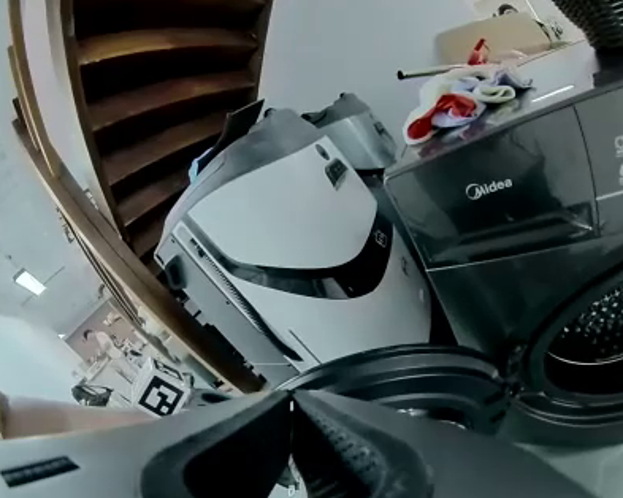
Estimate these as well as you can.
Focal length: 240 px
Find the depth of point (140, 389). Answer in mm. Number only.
253
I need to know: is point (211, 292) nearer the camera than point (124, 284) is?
Yes.
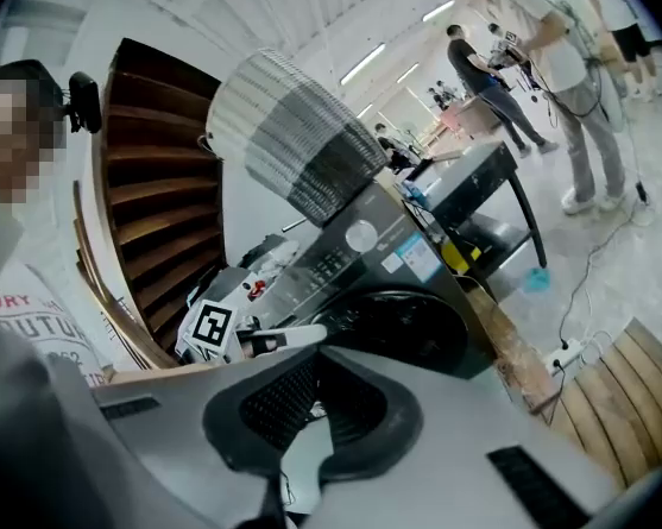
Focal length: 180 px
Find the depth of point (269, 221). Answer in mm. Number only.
1760
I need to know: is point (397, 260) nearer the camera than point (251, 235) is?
Yes.
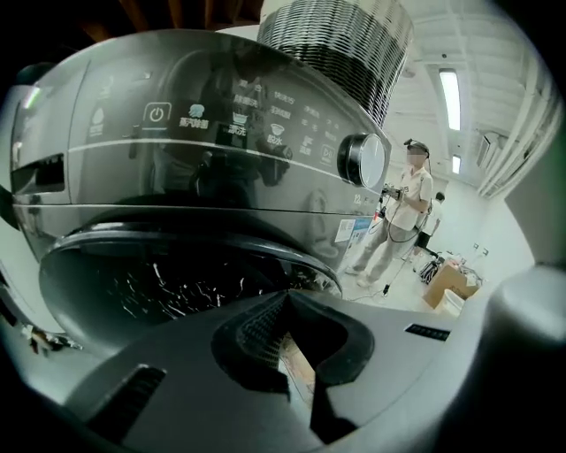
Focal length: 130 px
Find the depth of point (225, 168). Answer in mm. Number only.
81
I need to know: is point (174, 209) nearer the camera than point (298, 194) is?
Yes.
